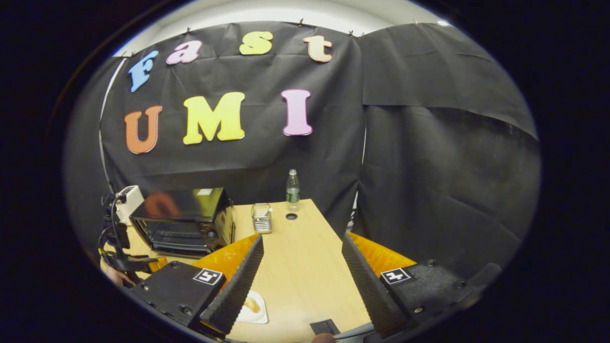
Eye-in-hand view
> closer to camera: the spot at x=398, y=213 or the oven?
The oven.
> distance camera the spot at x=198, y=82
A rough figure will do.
Roughly 61 cm.
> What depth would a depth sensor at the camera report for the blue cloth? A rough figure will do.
The camera can't see the blue cloth from here.
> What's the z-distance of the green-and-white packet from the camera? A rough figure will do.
I can't find the green-and-white packet in this picture.
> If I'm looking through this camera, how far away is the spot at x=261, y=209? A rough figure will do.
Roughly 62 cm.
